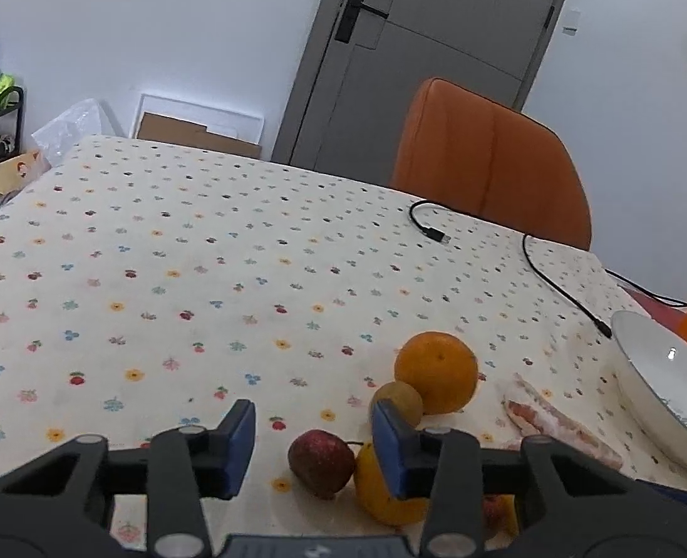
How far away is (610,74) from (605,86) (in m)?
0.048

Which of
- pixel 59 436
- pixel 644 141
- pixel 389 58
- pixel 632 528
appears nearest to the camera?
pixel 632 528

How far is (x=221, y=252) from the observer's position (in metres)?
0.296

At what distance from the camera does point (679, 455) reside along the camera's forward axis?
246 millimetres

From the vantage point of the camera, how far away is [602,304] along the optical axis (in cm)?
48.4

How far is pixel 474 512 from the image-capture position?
6.7 cm

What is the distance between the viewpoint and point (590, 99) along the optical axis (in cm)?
132.8

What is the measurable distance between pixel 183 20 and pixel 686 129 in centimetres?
157.3

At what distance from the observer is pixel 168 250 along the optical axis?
0.902 feet

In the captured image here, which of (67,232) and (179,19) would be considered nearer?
(67,232)

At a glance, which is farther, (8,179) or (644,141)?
(8,179)

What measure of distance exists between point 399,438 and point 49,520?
7.8 cm

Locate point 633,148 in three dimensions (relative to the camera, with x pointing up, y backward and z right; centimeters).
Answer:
(39.1, -114.0, 85.5)

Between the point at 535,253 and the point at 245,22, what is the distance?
132.5 centimetres

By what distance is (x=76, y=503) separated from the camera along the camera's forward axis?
2.41 inches

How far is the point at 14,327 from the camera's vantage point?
174 mm

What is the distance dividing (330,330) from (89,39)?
1.604 meters

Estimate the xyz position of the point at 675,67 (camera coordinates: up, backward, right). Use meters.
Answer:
(0.608, -0.969, 0.947)

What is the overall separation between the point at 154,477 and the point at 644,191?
1373 mm

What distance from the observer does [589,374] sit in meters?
0.326

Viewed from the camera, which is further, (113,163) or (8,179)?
(8,179)

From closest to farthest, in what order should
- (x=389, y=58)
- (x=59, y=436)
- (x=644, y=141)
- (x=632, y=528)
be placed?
(x=632, y=528)
(x=59, y=436)
(x=644, y=141)
(x=389, y=58)

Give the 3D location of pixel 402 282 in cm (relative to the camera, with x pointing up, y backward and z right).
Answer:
(-0.3, -34.2, 4.4)
